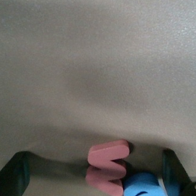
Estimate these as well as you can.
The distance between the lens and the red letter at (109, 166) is 13.9 cm.
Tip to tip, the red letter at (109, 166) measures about 3.3 cm.
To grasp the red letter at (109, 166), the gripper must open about 2.3 cm.
